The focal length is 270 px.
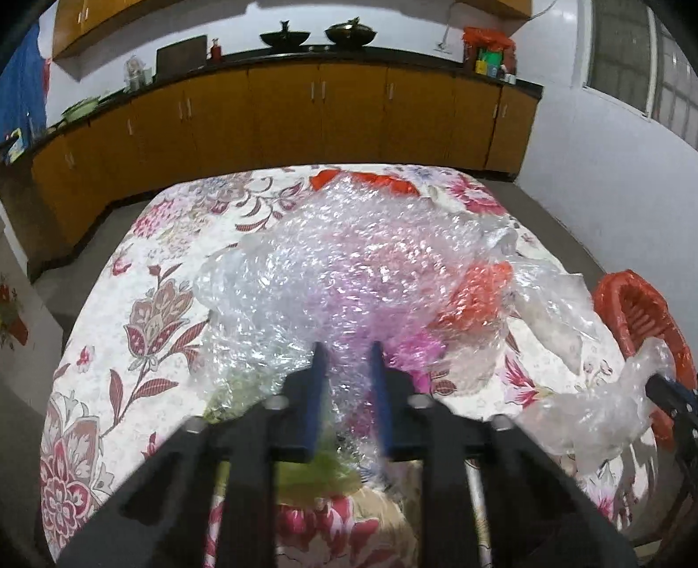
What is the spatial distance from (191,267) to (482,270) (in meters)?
0.252

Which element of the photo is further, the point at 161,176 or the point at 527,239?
the point at 161,176

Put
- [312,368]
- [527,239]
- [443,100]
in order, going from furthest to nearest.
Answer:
[443,100]
[527,239]
[312,368]

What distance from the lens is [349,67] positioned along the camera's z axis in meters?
1.124

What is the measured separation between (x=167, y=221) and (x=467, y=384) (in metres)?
0.374

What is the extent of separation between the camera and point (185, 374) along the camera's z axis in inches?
6.17

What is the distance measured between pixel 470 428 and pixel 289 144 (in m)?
1.625

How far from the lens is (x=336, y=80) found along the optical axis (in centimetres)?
117.3

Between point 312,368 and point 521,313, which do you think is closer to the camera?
point 312,368

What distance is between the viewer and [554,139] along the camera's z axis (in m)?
1.266

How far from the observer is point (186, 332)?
7.13 inches

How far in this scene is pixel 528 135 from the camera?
4.872 feet

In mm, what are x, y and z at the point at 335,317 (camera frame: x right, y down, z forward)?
(-7, 17, 138)

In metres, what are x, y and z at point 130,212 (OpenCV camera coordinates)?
(-1.437, -0.473, 1.312)

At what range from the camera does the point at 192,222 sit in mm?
289

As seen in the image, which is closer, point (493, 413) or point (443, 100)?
point (493, 413)

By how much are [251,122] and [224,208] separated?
1.302 metres

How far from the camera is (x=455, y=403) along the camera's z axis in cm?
15.2

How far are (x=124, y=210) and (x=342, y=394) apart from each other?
6.675 feet

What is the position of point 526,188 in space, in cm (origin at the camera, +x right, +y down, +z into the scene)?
(137.9, -74.3, 169.1)

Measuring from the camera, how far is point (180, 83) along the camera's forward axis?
96.3cm

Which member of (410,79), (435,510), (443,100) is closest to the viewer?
(435,510)

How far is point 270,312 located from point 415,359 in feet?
0.269
